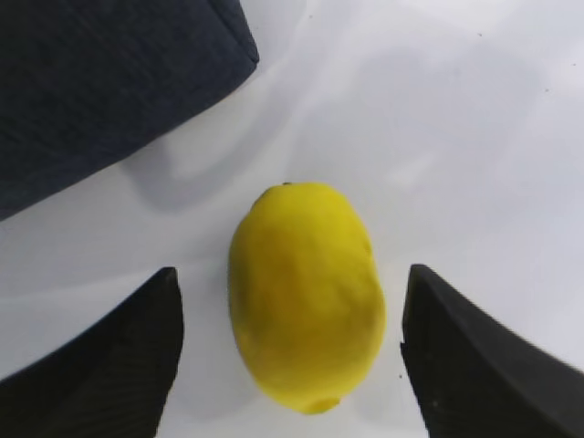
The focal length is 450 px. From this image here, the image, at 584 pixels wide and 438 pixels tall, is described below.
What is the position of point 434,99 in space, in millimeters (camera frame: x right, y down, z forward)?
(58, -42, 184)

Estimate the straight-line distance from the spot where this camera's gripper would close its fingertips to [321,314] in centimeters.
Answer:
1.1

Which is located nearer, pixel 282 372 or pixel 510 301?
pixel 282 372

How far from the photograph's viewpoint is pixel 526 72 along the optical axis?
18.4 cm

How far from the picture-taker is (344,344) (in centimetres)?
12.6

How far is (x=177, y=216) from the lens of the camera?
0.583 ft

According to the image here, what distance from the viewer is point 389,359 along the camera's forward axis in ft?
0.525

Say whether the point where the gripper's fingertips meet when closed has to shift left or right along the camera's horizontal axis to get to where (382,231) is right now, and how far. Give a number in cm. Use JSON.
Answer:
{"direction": "right", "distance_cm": 3.5}

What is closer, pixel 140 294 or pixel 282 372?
pixel 140 294

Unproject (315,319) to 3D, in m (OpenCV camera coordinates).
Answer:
(0.006, 0.033, 0.125)

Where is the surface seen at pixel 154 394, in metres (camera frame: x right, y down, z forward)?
(-0.031, 0.042, 0.099)

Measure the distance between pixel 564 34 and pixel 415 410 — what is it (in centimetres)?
16.1

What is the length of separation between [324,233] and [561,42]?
0.443 feet

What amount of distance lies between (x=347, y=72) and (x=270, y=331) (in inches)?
4.51

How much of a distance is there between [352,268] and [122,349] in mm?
72

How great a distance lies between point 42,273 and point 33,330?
0.86 inches

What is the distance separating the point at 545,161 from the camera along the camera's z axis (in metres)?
0.174

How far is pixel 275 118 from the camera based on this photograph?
0.611ft

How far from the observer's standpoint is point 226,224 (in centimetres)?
17.5

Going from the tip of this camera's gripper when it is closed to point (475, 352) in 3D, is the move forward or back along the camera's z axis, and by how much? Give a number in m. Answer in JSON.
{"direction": "back", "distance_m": 0.043}

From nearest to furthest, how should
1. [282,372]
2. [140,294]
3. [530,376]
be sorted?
[530,376] < [140,294] < [282,372]

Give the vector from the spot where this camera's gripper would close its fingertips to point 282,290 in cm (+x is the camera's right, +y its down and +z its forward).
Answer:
(-0.2, 0.0, 0.7)

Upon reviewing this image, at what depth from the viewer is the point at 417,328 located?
0.106m

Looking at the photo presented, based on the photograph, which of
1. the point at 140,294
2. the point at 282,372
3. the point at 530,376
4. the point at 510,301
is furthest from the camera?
the point at 510,301

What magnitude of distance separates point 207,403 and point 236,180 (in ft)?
0.272

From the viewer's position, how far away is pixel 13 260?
0.179 meters

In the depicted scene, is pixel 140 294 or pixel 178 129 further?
pixel 178 129
